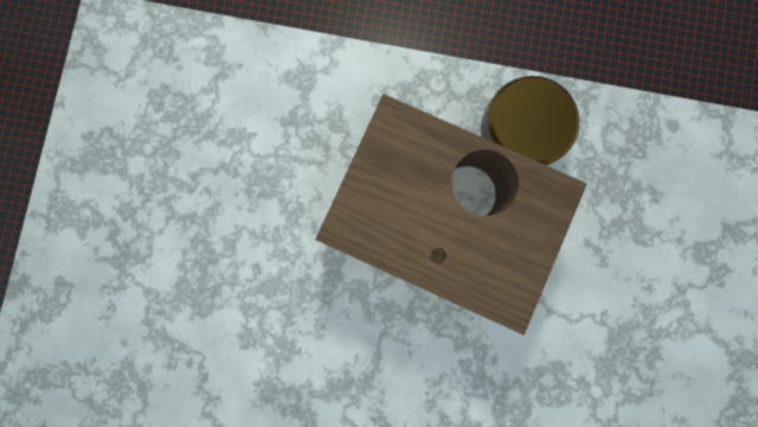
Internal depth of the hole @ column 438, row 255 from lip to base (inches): 0.3
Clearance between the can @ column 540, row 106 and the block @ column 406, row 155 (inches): 0.2
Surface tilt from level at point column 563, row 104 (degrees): 0
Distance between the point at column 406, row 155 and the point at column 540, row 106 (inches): 5.6
